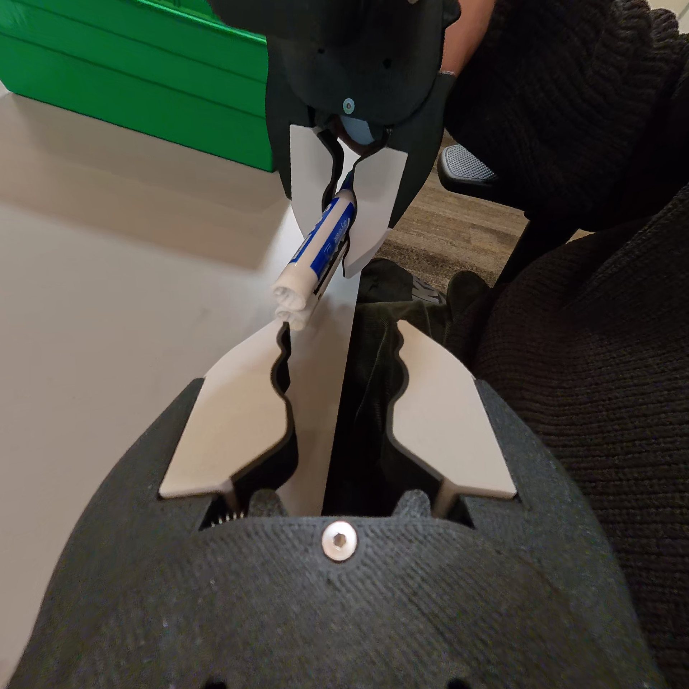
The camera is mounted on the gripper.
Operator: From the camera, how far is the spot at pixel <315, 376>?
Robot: about 0.196 m
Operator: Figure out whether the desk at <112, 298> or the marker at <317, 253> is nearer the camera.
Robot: the marker
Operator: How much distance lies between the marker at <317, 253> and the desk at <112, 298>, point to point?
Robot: about 0.150 m
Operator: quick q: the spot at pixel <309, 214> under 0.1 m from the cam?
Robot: no
